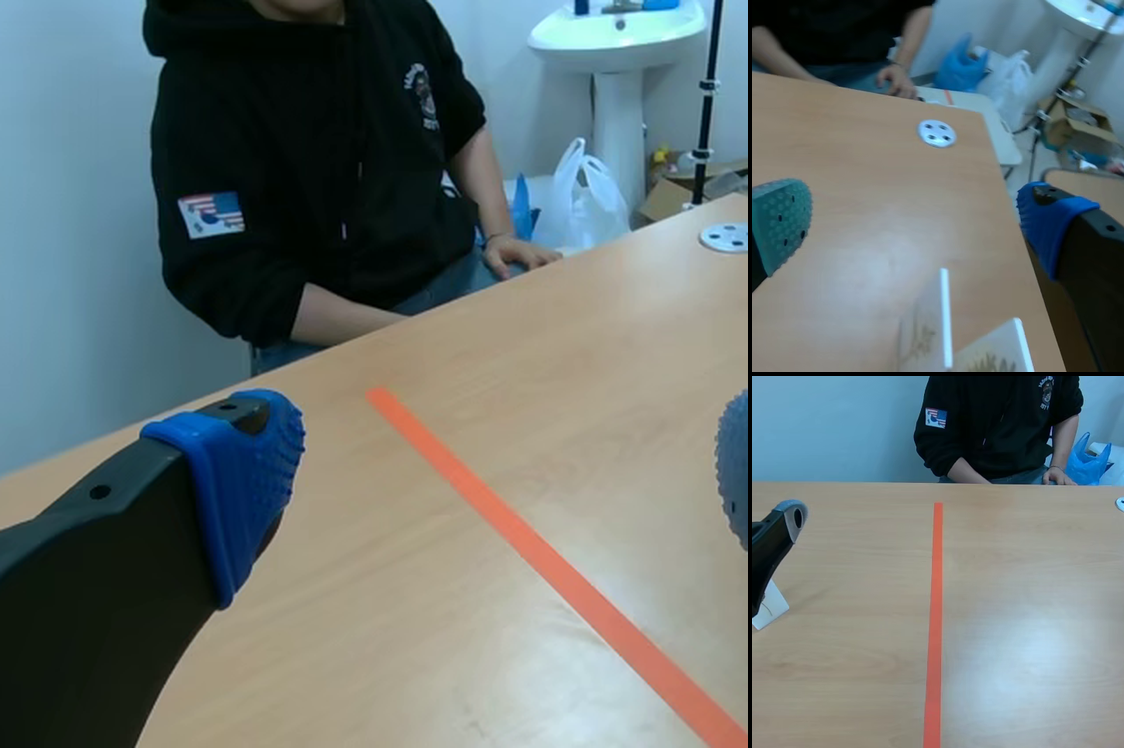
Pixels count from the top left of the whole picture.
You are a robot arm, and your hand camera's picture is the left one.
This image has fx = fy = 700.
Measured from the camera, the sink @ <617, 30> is 231.4 cm away.
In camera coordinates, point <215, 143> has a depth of 85.6 cm.
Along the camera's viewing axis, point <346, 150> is 91.5 cm out.
